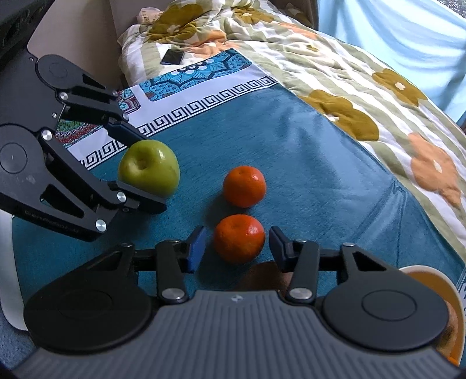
If the photo is rotated 180 degrees, on which side of the mandarin at 238,236 does the green apple appear, right or left?
a: left
b: right
Answer:
b
Which side of the green apple is the inner side, facing the mandarin at 238,236, in the image, right or left?
a: right
b: left
Answer:
a
If two balls were rolled at equal speed straight from the camera, one to the mandarin at 238,236 and one to the dark phone, which object would be hit first, the mandarin at 238,236 or the dark phone?
a: the dark phone
b: the mandarin
Answer:
b
Assuming identical actual sizes, which would cover fewer pixels: the dark phone or the mandarin at 238,236?
a: the dark phone
b: the mandarin
Answer:
a
Suppose the wrist-camera picture is spun 180 degrees. Of the green apple or the mandarin at 238,236, which ends up closer to the image's bottom?
a: the mandarin
b: the green apple
Answer:
b
